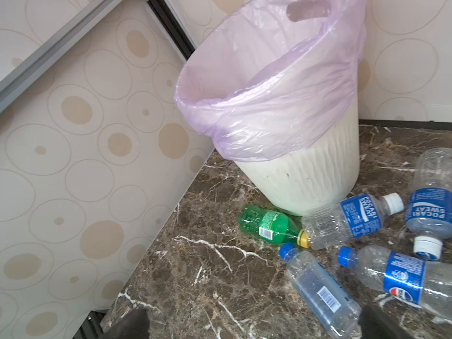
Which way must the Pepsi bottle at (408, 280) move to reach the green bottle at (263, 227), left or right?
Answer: left
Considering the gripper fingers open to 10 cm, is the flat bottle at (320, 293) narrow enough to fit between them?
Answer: yep
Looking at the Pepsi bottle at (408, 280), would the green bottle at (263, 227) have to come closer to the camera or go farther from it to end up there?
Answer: closer
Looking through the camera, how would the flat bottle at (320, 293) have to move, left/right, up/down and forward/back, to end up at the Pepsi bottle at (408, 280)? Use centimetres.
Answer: 10.4 cm right, 3.2 cm up, 3.9 cm back
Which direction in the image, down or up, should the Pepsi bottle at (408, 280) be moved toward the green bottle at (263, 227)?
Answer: up
